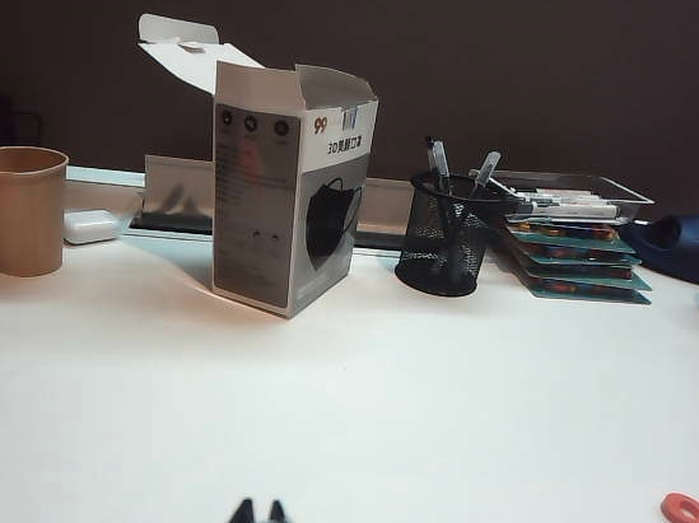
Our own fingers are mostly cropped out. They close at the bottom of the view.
(1) Please say distance from gripper finger tip until the orange-red letter at (685, 510). Use centimeters. No need to be exact.
Solution: Around 35 centimeters to the orange-red letter at (685, 510).
